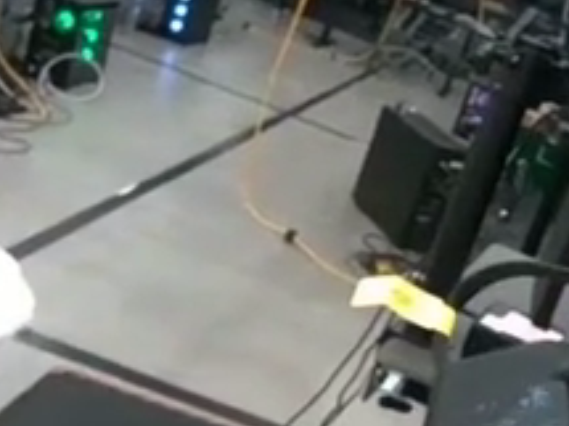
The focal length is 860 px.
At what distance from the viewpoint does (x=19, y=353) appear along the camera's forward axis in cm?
270.6

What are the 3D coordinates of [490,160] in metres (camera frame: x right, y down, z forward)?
(0.252, -0.066, 1.033)

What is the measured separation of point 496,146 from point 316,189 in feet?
12.240

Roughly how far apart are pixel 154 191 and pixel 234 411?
1.630 meters

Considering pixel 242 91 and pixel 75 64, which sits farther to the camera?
pixel 242 91

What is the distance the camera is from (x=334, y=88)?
6.202 metres

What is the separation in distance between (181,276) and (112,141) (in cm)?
133.2

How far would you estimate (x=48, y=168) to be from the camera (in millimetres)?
3984

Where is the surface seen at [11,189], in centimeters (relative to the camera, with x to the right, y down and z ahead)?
(-100.4, -8.0, 368.6)

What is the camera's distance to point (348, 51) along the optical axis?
20.319ft

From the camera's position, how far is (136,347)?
287.5 cm

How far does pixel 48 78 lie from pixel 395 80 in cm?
225.1

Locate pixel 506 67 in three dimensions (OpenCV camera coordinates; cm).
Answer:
(25.3, -16.8, 96.7)

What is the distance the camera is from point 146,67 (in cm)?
584.7

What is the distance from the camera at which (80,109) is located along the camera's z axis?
4.796m

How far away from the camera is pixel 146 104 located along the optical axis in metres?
5.235

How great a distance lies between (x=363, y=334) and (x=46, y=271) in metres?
1.125

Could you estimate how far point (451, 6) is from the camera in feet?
18.722

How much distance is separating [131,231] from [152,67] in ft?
8.009
